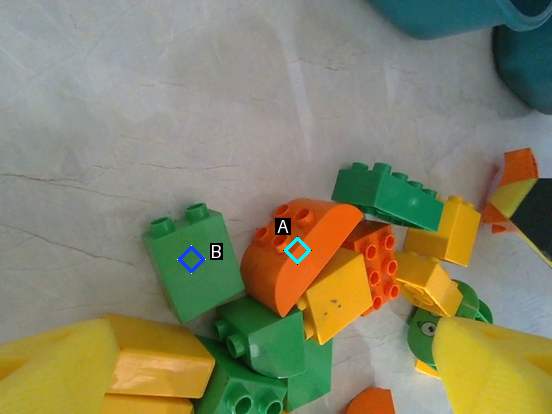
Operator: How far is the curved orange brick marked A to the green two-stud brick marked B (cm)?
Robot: 4.5
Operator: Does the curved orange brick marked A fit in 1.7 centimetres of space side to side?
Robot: No
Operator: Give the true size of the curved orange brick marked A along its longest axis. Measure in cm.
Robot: 5.7
